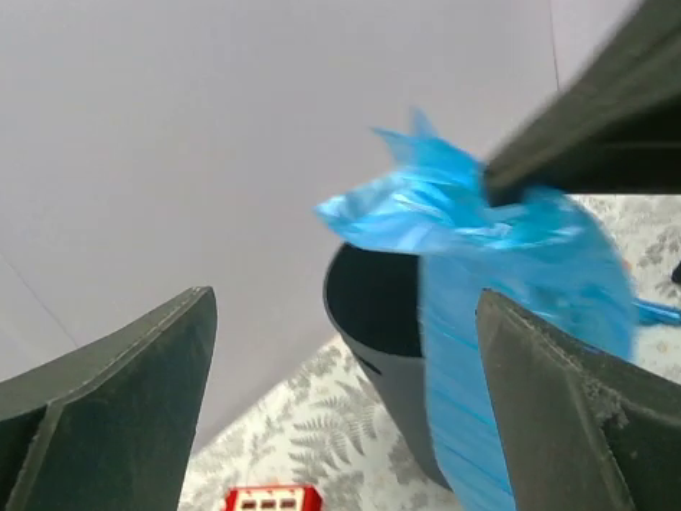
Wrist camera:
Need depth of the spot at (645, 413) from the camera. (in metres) 0.070 m
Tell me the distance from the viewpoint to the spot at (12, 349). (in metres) 0.536 m
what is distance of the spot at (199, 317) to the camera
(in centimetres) 13.6 cm
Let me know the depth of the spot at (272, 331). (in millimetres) 723 mm
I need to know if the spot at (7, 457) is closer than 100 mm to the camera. yes
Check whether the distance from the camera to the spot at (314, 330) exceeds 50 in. no
